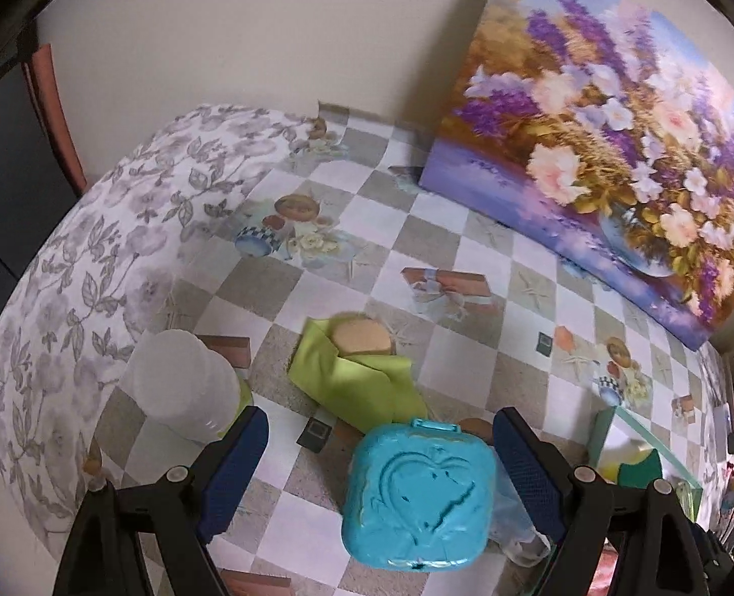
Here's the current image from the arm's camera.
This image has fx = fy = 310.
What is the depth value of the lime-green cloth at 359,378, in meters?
0.210

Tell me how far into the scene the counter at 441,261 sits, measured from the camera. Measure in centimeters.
31.9

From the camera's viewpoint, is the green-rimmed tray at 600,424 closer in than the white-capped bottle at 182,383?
no

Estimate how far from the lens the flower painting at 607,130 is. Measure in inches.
9.3

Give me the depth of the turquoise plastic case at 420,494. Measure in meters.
0.130

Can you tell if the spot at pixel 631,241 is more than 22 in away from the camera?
no

